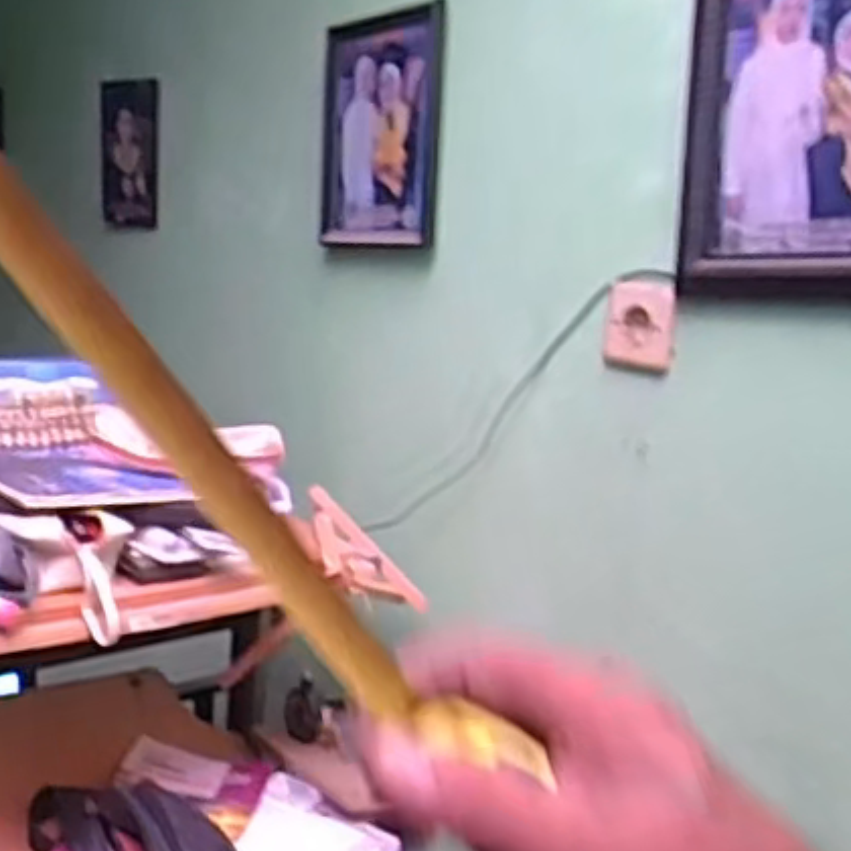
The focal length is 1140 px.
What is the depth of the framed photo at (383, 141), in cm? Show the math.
Endpoints: (386, 12), (379, 249)
Physical size ≈ 29.7 cm
Apparent size = √((386 − 379)² + (249 − 12)²) = 237 px
Depth = focal length × physical size / apparent size = 1140 × 29.7 / 237 = 142.9 cm
